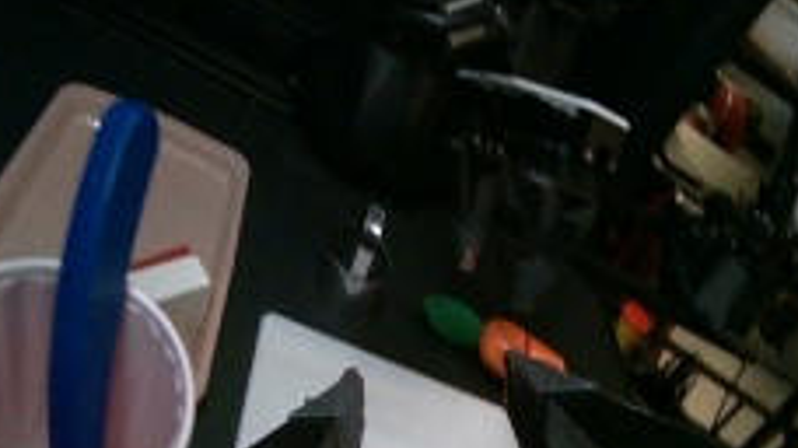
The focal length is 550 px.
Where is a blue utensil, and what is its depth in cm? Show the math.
Location: (103, 253)
Edges: (52, 307), (121, 318)
Size in pixels = sqrt((121 - 52)^2 + (318 - 307)^2) = 70 px
Actual size: about 2.5 cm
Distance from the camera = focal length * actual size / size in pixels = 550 * 2.5 / 70 = 19.6 cm
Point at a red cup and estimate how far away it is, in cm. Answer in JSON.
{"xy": [148, 421], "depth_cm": 23.3}
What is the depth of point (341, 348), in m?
0.413
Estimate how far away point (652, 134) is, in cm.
70.8
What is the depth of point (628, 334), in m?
0.902
